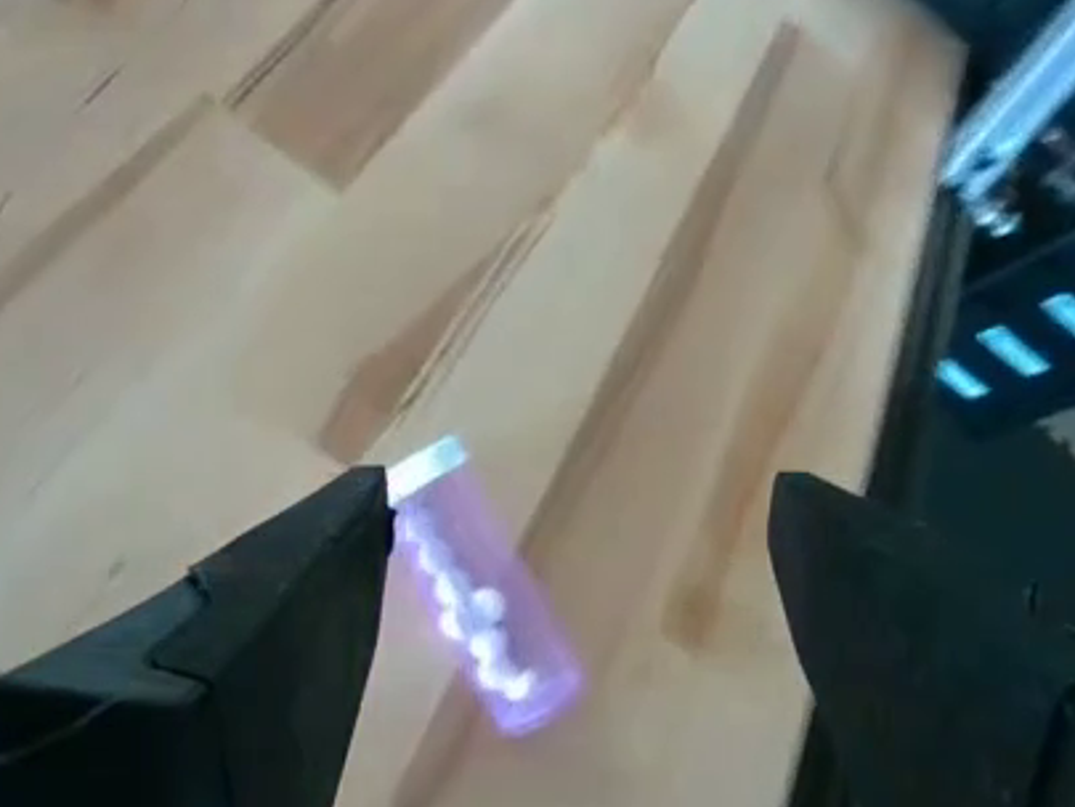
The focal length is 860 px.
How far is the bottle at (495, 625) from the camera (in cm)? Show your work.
Actual size ~ 6.7 cm
Edges: (406, 459), (548, 721)
Apparent size = sqrt((548 - 406)**2 + (721 - 459)**2) = 298 px
Depth = focal length * actual size / apparent size = 860 * 6.7 / 298 = 19.3 cm
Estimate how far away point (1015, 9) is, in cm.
40.6
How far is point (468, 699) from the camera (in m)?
0.191
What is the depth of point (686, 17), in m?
0.330
